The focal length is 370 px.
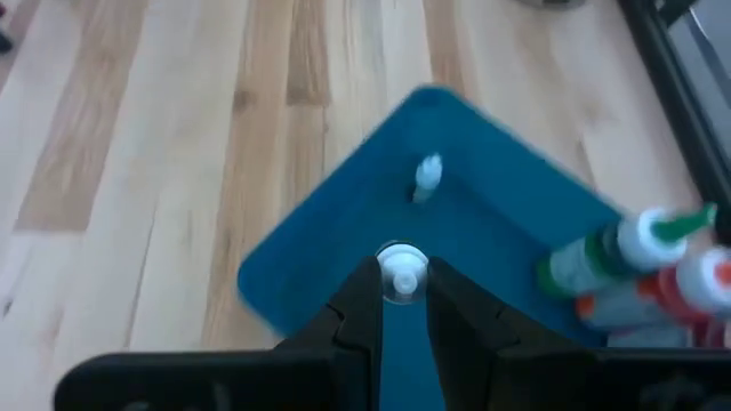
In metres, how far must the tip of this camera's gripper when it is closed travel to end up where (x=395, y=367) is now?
0.156

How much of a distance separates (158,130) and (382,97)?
0.185 meters

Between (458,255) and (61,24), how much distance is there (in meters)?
0.391

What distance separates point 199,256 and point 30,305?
10.4 cm

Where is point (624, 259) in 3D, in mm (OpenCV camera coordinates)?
(138, 28, 197)

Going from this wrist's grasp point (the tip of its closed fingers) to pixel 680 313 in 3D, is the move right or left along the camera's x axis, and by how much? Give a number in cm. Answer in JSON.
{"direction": "right", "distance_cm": 15.5}

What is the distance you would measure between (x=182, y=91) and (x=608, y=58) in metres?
0.409

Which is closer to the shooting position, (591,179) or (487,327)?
(487,327)

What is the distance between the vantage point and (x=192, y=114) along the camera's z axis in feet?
0.983

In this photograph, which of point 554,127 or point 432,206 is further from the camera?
point 554,127

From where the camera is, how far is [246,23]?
1.129 feet

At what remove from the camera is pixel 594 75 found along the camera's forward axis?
0.363 meters

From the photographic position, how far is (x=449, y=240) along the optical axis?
0.914 ft

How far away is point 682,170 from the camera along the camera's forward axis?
0.328 m

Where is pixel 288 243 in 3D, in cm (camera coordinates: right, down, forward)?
(-4.9, 2.2, 23.3)

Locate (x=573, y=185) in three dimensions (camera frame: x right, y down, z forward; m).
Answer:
(0.131, -0.014, 0.233)

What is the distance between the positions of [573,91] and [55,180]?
442 mm

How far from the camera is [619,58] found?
1.234 ft

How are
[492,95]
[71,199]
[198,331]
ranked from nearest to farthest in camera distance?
[198,331], [71,199], [492,95]

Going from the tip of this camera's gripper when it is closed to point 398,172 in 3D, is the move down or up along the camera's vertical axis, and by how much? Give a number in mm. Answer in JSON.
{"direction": "up", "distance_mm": 46}

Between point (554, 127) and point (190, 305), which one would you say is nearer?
point (190, 305)

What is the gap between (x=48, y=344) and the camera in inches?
8.90

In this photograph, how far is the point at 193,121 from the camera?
0.976 ft

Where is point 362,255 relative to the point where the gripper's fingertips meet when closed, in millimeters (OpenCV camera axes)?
(-13, 16, 159)

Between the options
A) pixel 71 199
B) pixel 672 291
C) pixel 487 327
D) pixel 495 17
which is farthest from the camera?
pixel 495 17

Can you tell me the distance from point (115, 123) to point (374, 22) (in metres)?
0.245

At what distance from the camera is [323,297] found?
0.830ft
